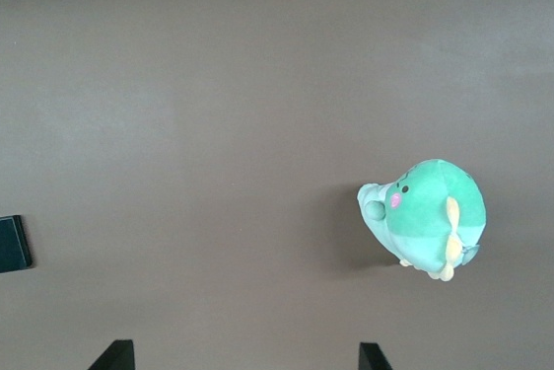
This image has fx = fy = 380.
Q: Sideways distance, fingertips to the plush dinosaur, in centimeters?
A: Right by 16.8 cm.
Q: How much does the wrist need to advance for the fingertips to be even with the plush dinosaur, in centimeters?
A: 22.8 cm.
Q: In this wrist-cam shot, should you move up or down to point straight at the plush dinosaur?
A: Up.
